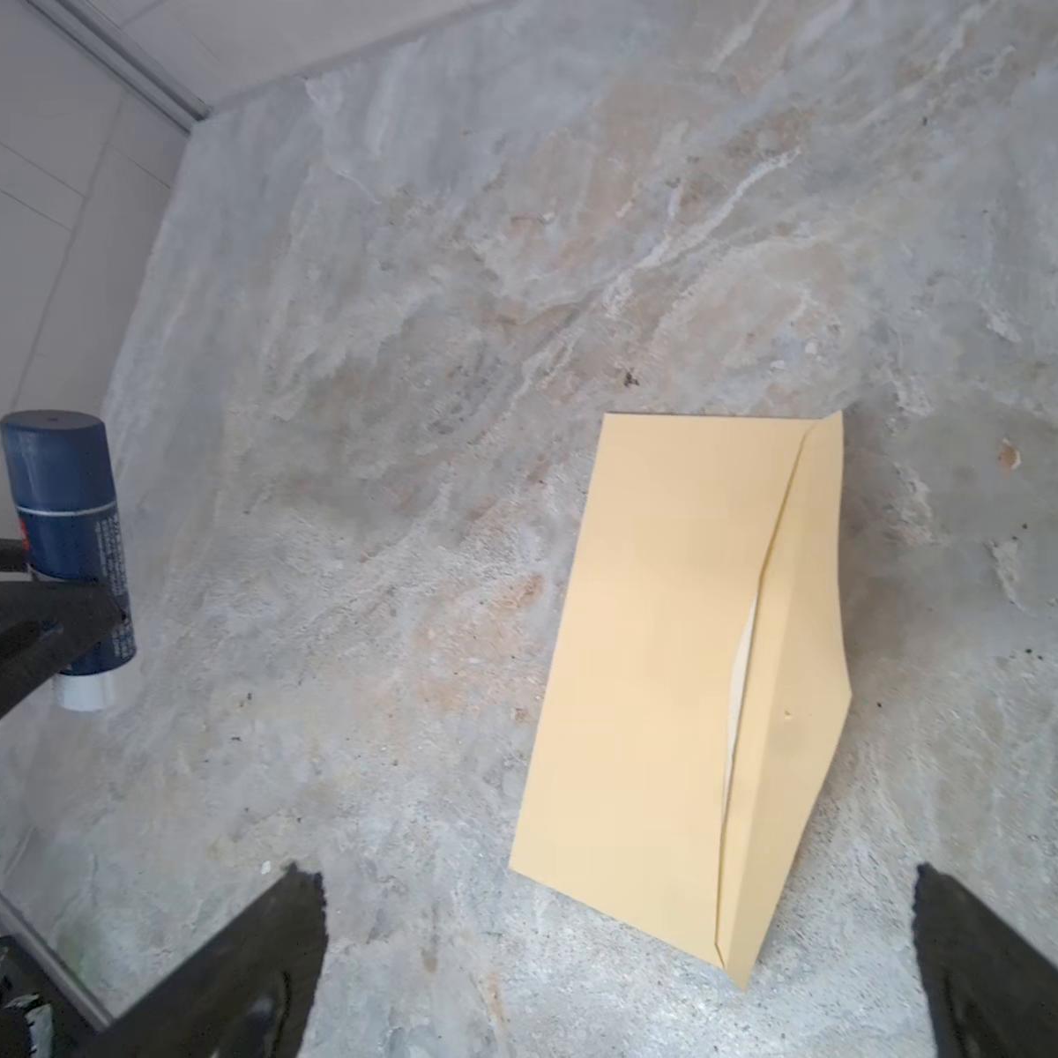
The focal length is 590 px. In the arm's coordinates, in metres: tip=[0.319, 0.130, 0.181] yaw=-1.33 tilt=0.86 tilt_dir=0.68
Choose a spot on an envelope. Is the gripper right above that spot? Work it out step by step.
Envelope: pixel (656, 688)
Going straight down, the gripper lands at: (783, 823)
Gap right in the image ≈ -0.056 m
Gap up in the image ≈ 0.051 m
Image right, in the arm's axes = (cos(yaw), sin(yaw)) = (cos(-1.33), sin(-1.33)) = (0.238, -0.971)
Image up, in the arm's axes = (-sin(yaw), cos(yaw)) = (0.971, 0.238)
Move = gap right × image right + gap up × image up = -0.056 × (0.238, -0.971) + 0.051 × (0.971, 0.238) = (0.036, 0.067) m
Goal = tip + move = (0.319, 0.130) + (0.036, 0.067) = (0.355, 0.197) m
Distance to move = √(0.036² + 0.067²) = 0.076 m
Lined up (within 0.02 m)? 0.076 ≥ 0.02, so no
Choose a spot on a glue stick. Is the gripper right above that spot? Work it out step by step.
Glue stick: pixel (67, 522)
Going straight down, the gripper lands at: (783, 823)
Gap right in the image ≈ -0.187 m
Gap up in the image ≈ 0.092 m
Image right, in the arm's axes = (cos(yaw), sin(yaw)) = (cos(-1.33), sin(-1.33)) = (0.238, -0.971)
Image up, in the arm's axes = (-sin(yaw), cos(yaw)) = (0.971, 0.238)
Move = gap right × image right + gap up × image up = -0.187 × (0.238, -0.971) + 0.092 × (0.971, 0.238) = (0.045, 0.203) m
Goal = tip + move = (0.319, 0.130) + (0.045, 0.203) = (0.364, 0.333) m
Distance to move = √(0.045² + 0.203²) = 0.208 m
Lined up (within 0.02 m)? 0.208 ≥ 0.02, so no
